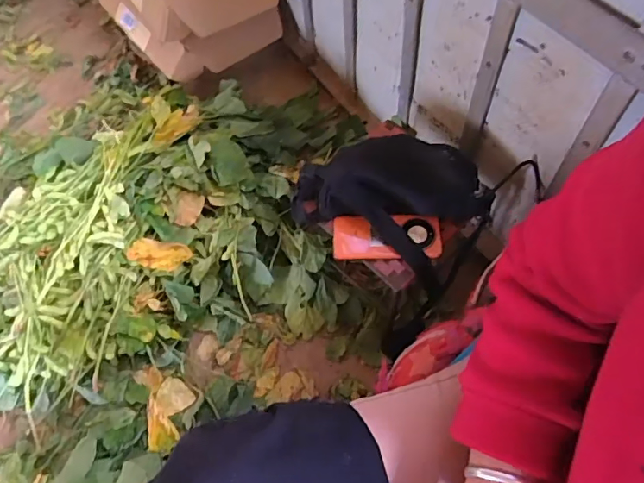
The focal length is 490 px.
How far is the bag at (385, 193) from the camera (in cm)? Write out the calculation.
Opposite edges: (293, 197), (439, 281)
True size: about 26.5 cm
Size in the image = sqrt((439 - 293)^2 + (281 - 197)^2) = 168 px
Depth = focal length * true size / size in the image = 490 * 26.5 / 168 = 77.3 cm
